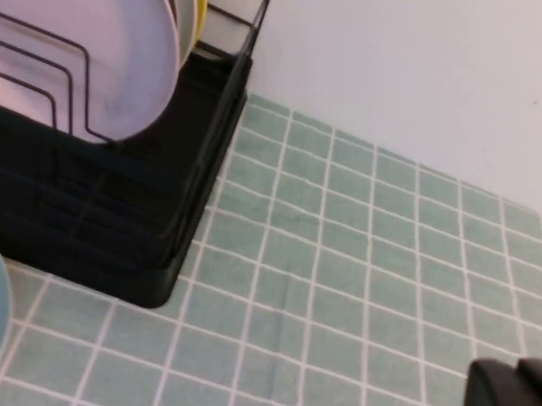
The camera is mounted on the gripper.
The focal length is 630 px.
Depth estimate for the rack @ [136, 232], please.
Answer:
45.9 cm
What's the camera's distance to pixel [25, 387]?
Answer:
38.7 cm
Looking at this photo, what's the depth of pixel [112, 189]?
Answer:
48.4 cm
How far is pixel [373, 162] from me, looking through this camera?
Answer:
66.4 cm
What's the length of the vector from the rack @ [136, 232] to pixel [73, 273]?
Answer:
5.2 cm
